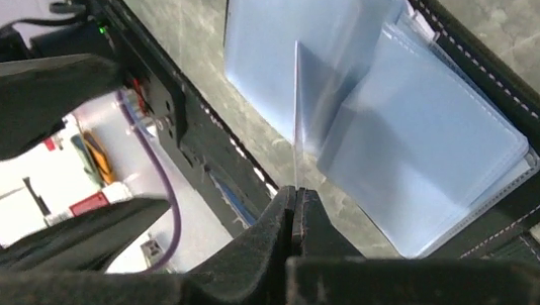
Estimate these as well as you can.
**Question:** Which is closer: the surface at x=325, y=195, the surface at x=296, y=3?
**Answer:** The surface at x=296, y=3.

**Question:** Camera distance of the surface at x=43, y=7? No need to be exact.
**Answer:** 64 cm.

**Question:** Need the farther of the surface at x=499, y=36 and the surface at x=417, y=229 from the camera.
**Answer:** The surface at x=417, y=229.

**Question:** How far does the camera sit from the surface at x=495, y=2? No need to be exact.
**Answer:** 11 cm.

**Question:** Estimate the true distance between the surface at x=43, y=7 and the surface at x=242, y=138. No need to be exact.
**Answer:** 50 cm.

